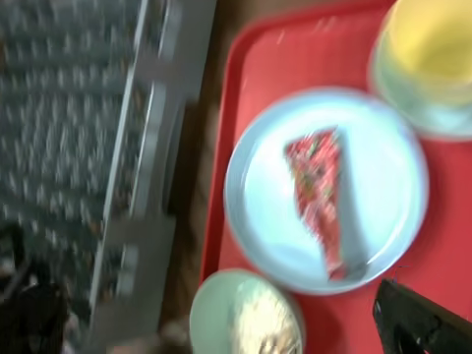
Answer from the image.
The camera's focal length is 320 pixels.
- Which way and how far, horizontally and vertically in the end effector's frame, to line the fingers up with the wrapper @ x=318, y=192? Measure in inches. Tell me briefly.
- Shift 3.6 inches to the right and 2.8 inches down.
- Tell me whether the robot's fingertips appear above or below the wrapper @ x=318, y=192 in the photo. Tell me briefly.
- In the photo, the robot's fingertips are below the wrapper @ x=318, y=192.
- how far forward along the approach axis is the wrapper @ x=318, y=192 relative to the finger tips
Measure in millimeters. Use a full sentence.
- In the gripper's forward direction, the gap from the tips to the wrapper @ x=318, y=192 measures 204 millimeters.
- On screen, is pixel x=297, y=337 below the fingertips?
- Yes.
